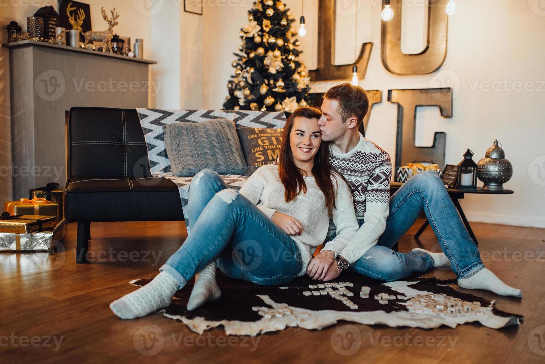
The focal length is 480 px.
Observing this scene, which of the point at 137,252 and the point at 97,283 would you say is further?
the point at 137,252

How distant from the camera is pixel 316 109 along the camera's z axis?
1935 mm

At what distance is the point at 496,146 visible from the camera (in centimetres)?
327

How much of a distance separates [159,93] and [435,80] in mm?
2741

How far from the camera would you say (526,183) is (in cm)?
390

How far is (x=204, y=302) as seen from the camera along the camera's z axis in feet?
5.09

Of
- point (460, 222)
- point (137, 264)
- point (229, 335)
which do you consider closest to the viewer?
point (229, 335)

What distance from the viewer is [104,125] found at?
292 cm

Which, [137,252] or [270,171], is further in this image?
[137,252]

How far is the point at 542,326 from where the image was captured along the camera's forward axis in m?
1.56

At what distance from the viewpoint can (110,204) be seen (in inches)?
90.3

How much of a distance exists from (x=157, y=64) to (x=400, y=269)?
152 inches

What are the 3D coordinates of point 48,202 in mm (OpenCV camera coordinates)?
(-1336, 123, 2871)

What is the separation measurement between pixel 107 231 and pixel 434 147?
2.80 metres

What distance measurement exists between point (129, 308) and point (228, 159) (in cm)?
150

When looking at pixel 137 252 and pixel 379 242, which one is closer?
pixel 379 242

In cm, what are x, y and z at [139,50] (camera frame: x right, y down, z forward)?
(-125, -123, 453)

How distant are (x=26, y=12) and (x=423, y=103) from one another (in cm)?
340

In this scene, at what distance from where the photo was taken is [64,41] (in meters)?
3.86

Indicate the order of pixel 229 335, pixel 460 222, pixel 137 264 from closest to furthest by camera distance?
pixel 229 335 → pixel 460 222 → pixel 137 264

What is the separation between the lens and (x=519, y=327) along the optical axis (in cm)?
154

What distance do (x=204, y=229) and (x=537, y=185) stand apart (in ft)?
10.9

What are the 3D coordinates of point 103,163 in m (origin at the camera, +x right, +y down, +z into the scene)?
(-0.99, -0.11, 2.82)
